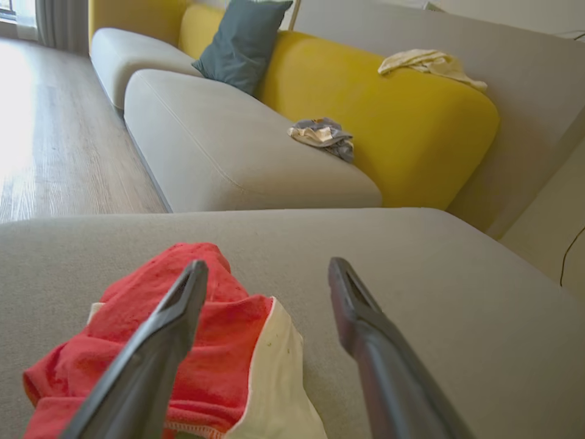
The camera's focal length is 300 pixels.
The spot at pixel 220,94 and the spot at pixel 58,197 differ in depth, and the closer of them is the spot at pixel 58,197.
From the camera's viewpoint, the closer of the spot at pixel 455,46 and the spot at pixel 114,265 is the spot at pixel 114,265.
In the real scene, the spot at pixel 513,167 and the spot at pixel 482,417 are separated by 947 millimetres, point to point.
